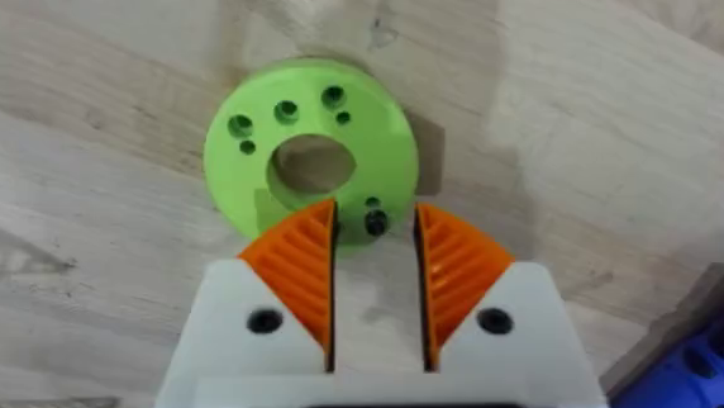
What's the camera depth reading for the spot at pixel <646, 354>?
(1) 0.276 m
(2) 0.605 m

1

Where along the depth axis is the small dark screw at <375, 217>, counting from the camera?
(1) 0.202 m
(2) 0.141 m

1

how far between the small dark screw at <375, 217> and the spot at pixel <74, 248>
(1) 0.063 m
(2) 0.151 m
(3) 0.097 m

2

